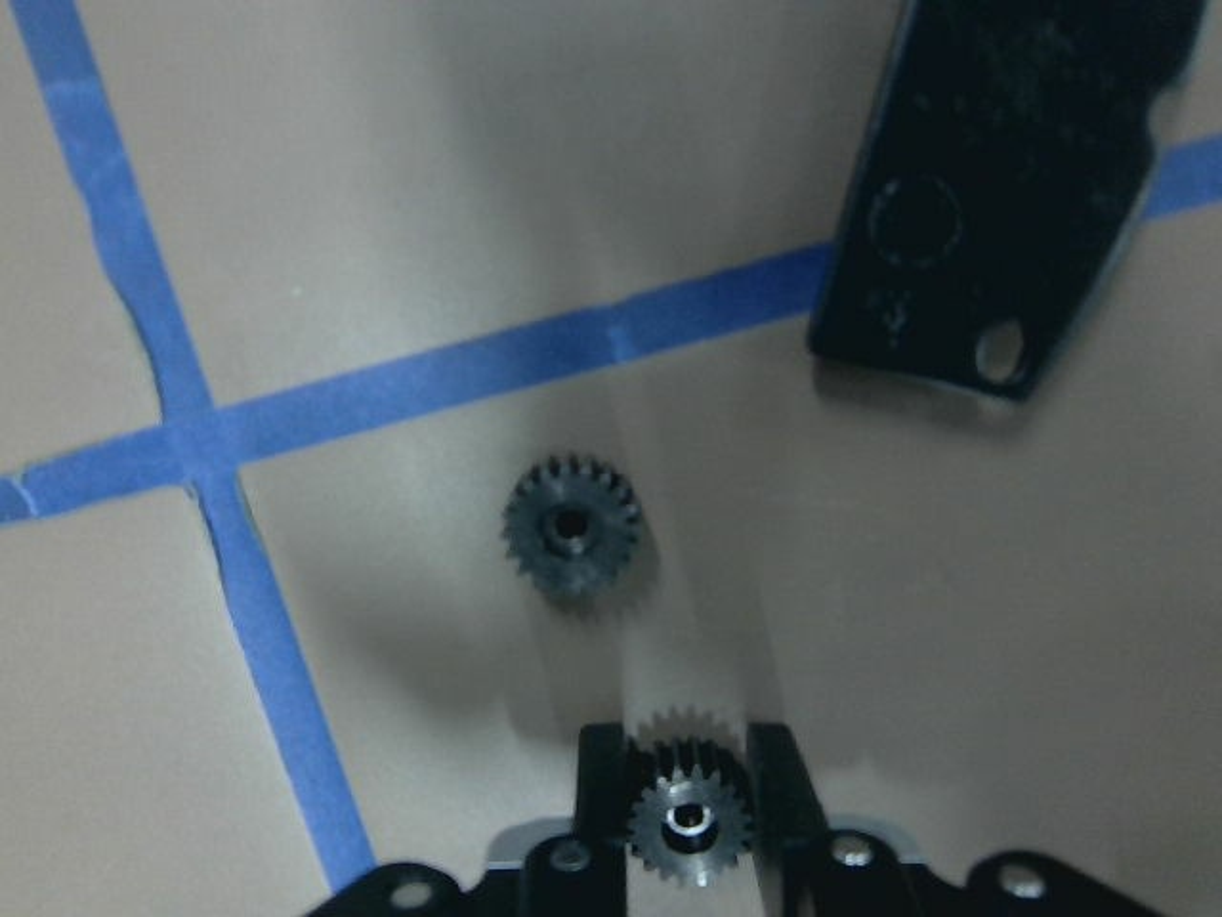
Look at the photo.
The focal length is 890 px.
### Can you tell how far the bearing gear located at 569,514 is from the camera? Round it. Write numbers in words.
fourteen centimetres

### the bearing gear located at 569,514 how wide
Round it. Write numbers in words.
two centimetres

